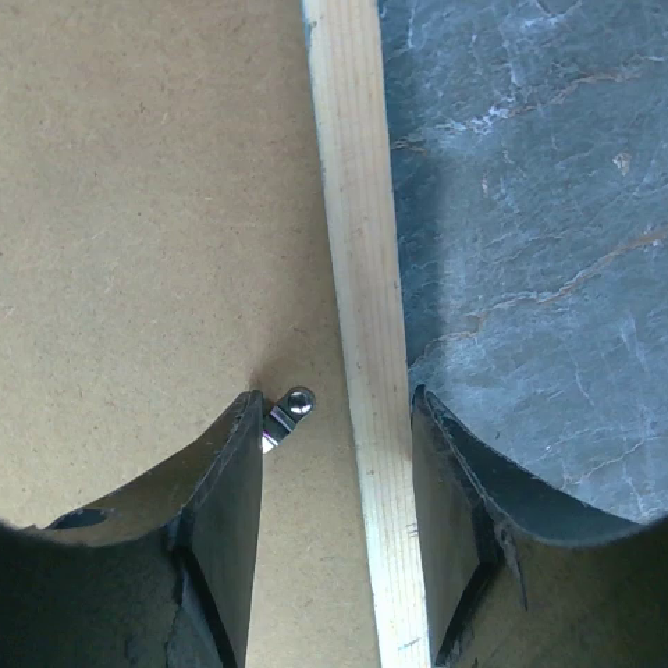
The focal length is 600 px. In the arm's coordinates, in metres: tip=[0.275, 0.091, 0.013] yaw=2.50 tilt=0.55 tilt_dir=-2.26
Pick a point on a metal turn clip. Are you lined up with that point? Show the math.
Metal turn clip: pixel (288, 414)
Where the gripper would land: (339, 394)
Gap right in the image ~ -0.013 m
Gap up in the image ~ -0.005 m
Image right, in the arm's axes = (cos(yaw), sin(yaw)) = (cos(2.50), sin(2.50)) = (-0.801, 0.598)
Image up, in the arm's axes = (-sin(yaw), cos(yaw)) = (-0.598, -0.801)
Move = gap right * image right + gap up * image up = -0.013 * (-0.801, 0.598) + (-0.005) * (-0.598, -0.801) = (0.013, -0.004) m
New position = tip + move = (0.275, 0.091) + (0.013, -0.004) = (0.288, 0.087) m
Length of the move = sqrt(0.013**2 + (-0.004)**2) = 0.014 m
Lined up (within 0.02 m)? 0.014 < 0.02, so yes
